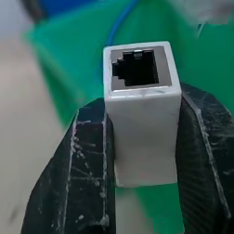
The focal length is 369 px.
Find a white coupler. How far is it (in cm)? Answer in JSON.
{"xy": [140, 104], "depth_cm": 8.4}
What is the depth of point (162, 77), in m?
0.088
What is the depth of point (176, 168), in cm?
8.8
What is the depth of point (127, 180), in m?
0.098
